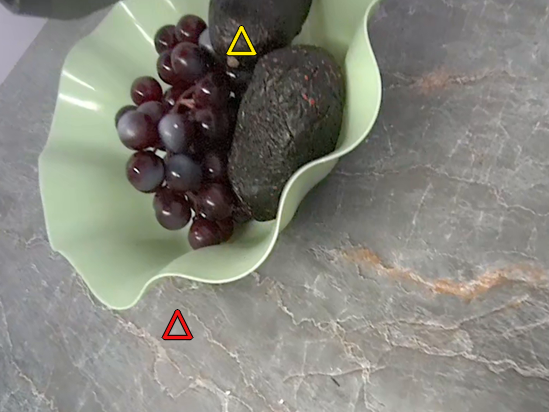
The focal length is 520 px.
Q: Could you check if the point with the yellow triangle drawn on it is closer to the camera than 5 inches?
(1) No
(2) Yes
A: (1)
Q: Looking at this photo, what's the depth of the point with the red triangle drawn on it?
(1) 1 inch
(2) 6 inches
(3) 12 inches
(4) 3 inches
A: (3)
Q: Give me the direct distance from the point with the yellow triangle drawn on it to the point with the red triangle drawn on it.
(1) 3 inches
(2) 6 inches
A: (2)
